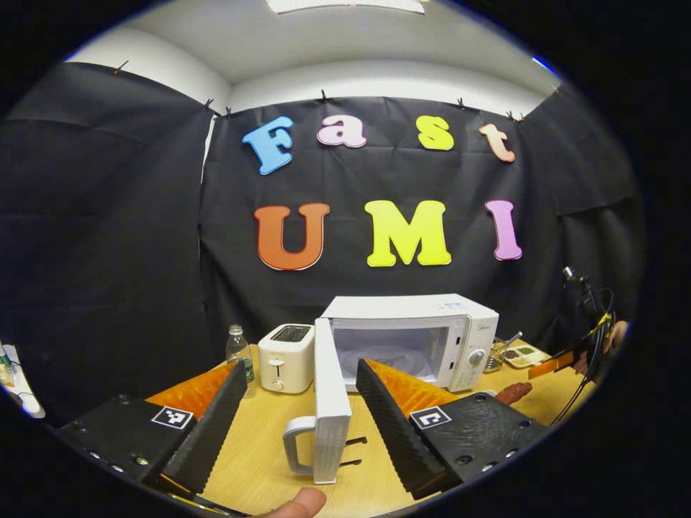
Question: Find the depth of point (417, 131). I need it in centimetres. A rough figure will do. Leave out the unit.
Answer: 89

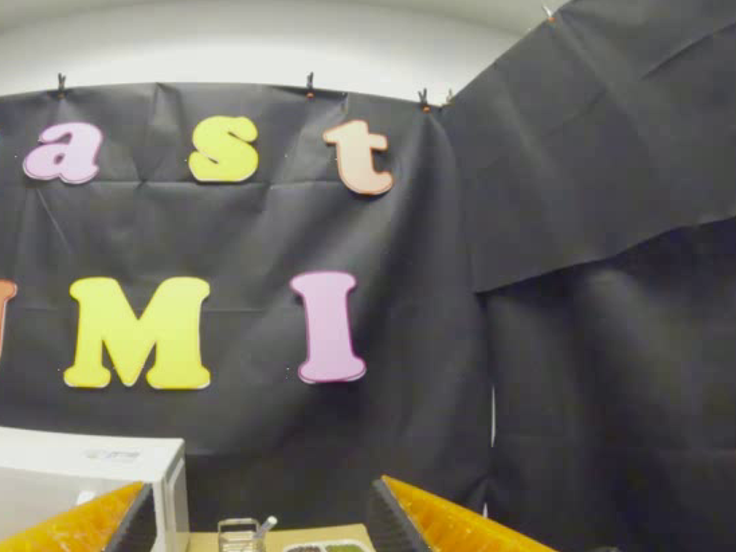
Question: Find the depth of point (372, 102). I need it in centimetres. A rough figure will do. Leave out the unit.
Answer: 135

